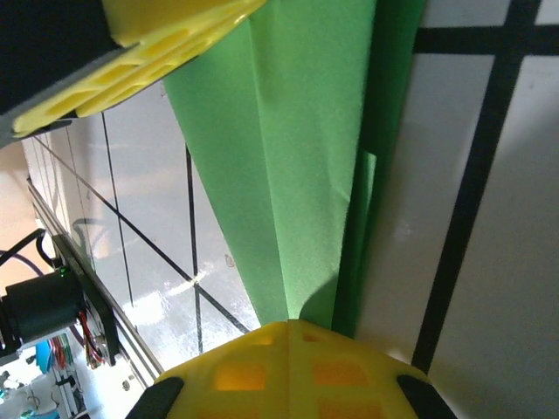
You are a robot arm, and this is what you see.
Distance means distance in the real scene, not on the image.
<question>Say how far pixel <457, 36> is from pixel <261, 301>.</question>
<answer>89 millimeters</answer>
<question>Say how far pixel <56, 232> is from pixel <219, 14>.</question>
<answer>510 millimeters</answer>
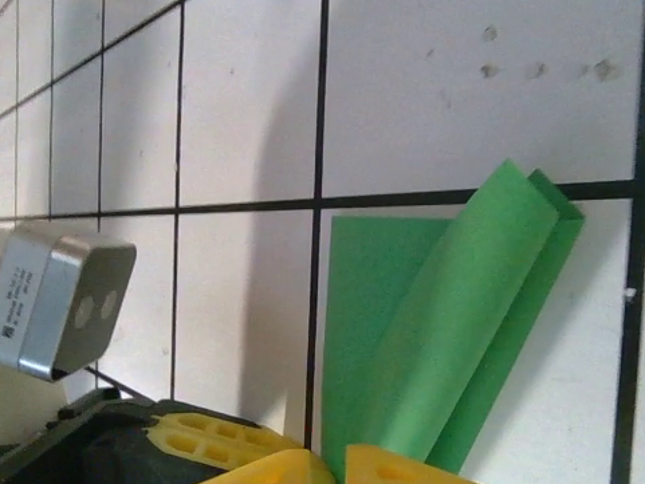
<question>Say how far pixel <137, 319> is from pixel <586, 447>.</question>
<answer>233 millimeters</answer>
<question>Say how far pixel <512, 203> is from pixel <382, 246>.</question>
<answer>49 millimeters</answer>
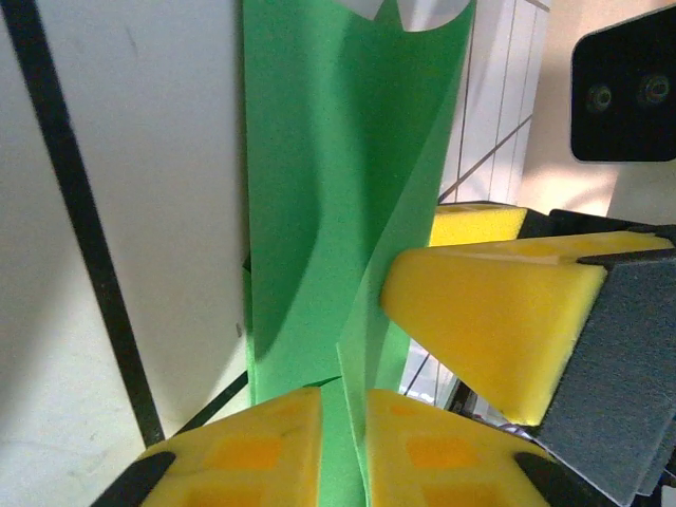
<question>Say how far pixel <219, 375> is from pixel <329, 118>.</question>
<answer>62 millimeters</answer>
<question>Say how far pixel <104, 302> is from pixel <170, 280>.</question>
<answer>12 millimeters</answer>
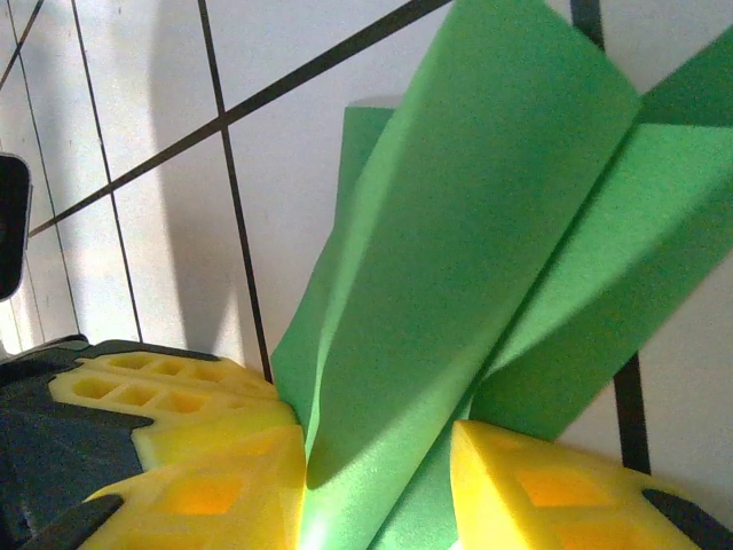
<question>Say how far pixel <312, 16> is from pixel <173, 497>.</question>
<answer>100 millimeters</answer>
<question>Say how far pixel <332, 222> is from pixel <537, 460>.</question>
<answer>67 millimeters</answer>
